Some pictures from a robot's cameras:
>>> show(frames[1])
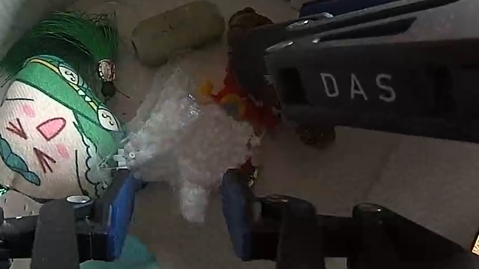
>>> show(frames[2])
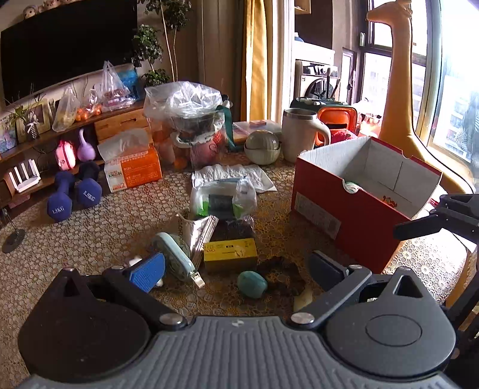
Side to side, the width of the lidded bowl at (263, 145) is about 91 mm.
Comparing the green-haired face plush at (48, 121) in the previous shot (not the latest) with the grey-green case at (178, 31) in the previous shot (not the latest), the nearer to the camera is the green-haired face plush.
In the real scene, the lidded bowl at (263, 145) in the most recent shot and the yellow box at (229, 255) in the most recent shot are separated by 313 mm, point to point.
